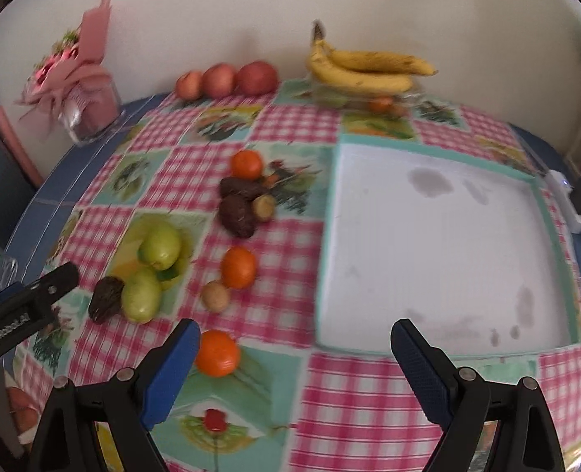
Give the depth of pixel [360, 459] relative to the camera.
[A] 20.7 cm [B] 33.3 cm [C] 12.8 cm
[C]
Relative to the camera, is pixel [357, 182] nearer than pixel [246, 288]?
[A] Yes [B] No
[B]
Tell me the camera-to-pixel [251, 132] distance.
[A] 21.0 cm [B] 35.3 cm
[B]
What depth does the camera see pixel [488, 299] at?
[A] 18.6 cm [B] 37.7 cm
[A]
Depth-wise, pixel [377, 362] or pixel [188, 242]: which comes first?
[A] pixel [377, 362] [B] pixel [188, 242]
[A]
